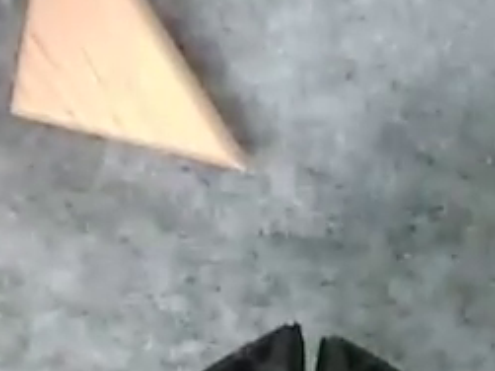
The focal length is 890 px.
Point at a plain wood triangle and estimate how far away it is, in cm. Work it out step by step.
Position in the image: (111, 46)
Edge pixels: (10, 106), (154, 16)
Apparent span = √((154 - 10)² + (106 - 16)²) = 170 px
True span ≈ 2.5 cm
Depth = focal length · true span / apparent span = 890 · 2.5 / 170 = 13.1 cm
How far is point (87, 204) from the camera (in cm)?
13.6
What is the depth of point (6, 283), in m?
0.14
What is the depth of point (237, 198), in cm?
13.7
